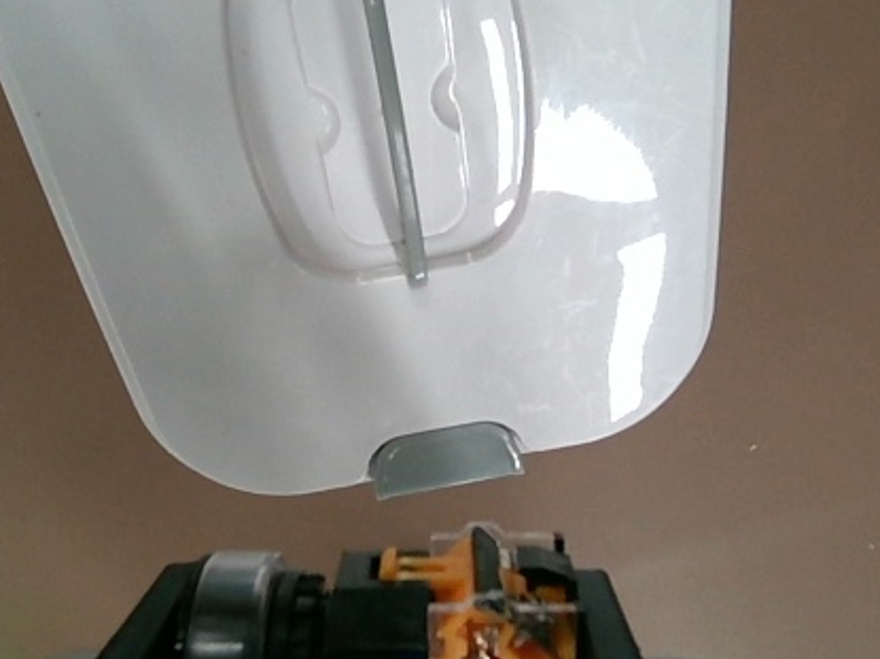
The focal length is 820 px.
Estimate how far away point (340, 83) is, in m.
0.270
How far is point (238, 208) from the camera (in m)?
0.286
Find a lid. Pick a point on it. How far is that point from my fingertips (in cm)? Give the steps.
Where the fingertips would meet: at (385, 629), depth ≈ 16.4 cm
Lid: at (361, 75), depth ≈ 26.9 cm
Ahead = object depth - fingertip depth = 26.9 - 16.4 = 10.5 cm
Right of the fingertips ≈ -1.4 cm
Down from the fingertips ≈ -14.2 cm
Distance = sqrt(ahead^2 + right^2 + down^2) = sqrt(10.5^2 + (-1.4)^2 + (-14.2)^2) = 17.7 cm
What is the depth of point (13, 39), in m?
0.251
